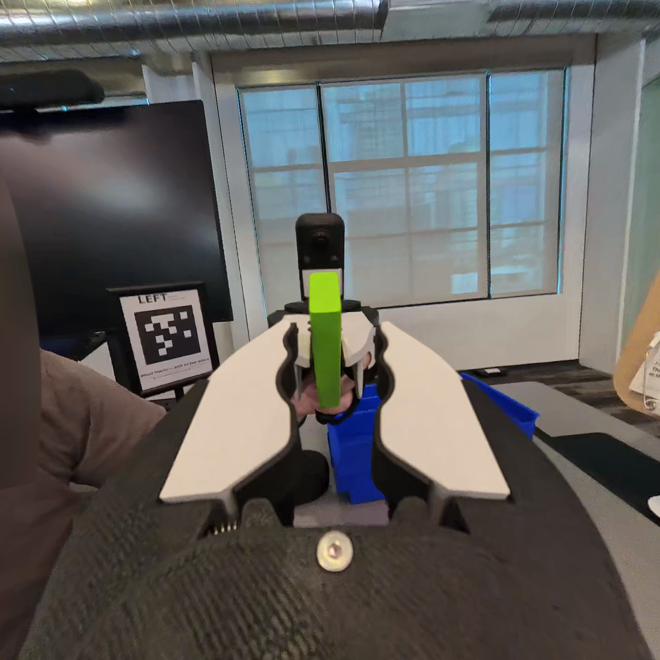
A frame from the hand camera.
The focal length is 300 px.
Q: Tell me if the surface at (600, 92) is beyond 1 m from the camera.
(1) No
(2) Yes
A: (2)
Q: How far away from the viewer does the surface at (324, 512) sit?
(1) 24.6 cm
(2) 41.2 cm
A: (2)
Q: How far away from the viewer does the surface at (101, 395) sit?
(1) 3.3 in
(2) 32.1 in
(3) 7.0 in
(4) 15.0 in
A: (4)
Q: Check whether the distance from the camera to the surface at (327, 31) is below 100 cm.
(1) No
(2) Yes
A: (1)
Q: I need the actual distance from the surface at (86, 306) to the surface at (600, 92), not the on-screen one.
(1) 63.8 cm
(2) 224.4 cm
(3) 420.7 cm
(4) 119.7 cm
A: (3)
